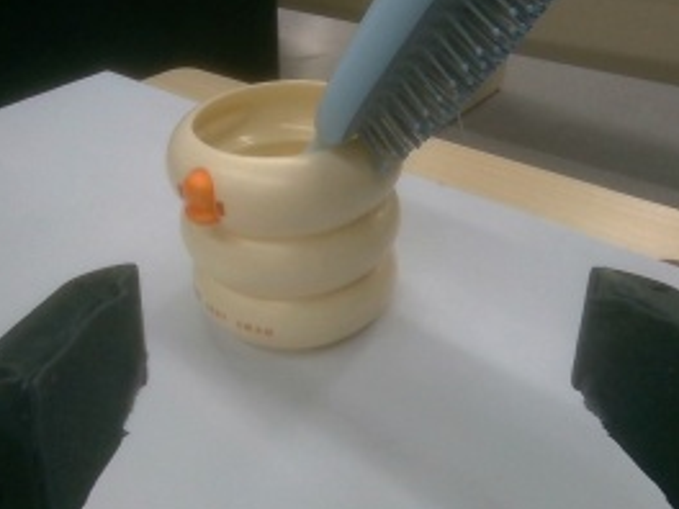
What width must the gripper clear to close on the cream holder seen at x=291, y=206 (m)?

My estimate is 0.095 m.

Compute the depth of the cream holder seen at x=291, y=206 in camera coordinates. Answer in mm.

217 mm, roughly.

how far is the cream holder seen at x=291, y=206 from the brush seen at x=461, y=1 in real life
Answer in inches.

Roughly 3.7 in in a straight line.

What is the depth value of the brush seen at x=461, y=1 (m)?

The brush seen at x=461, y=1 sits about 0.159 m away.

